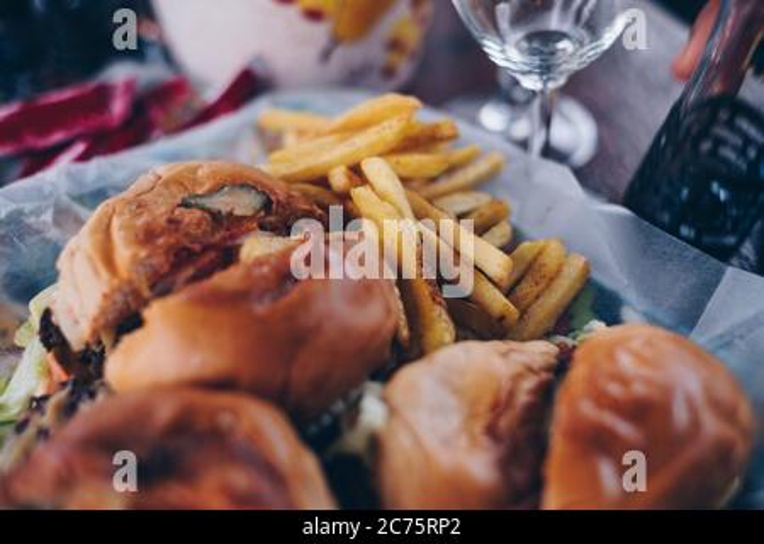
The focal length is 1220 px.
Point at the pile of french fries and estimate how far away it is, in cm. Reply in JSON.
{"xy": [438, 192], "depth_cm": 45.3}
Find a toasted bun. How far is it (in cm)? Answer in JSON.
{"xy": [262, 337], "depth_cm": 33.3}
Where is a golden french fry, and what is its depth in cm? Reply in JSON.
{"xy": [413, 279], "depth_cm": 39.3}
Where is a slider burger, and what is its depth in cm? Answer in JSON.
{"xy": [214, 296], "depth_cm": 33.8}
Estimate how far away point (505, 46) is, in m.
0.458
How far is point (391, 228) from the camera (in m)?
0.398
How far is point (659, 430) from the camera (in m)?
0.332
